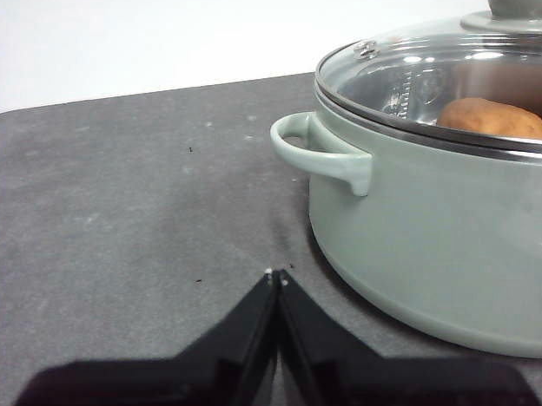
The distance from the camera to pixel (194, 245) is 34 cm.
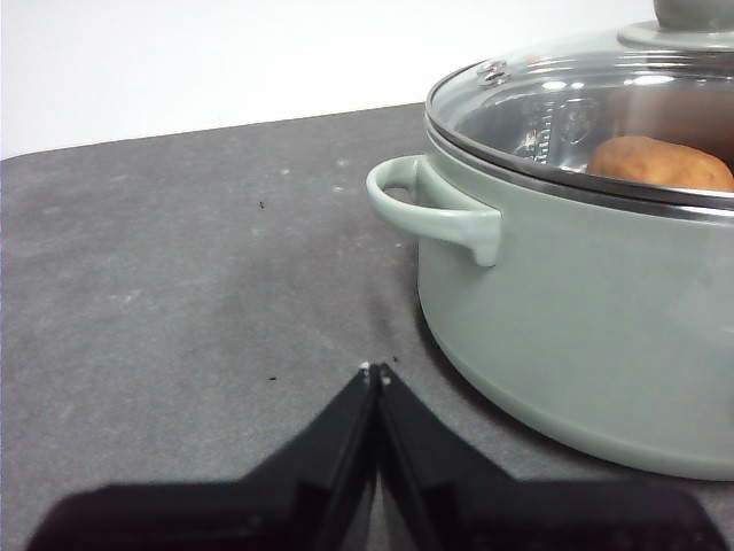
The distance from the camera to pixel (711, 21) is 21 cm.
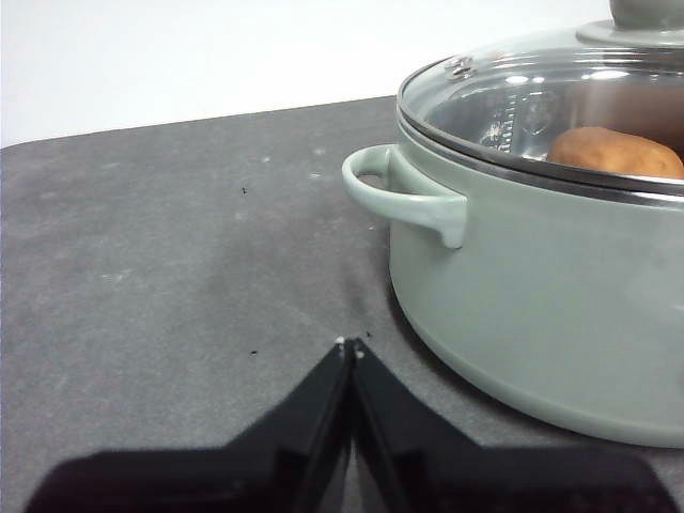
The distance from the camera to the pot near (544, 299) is 19 cm.
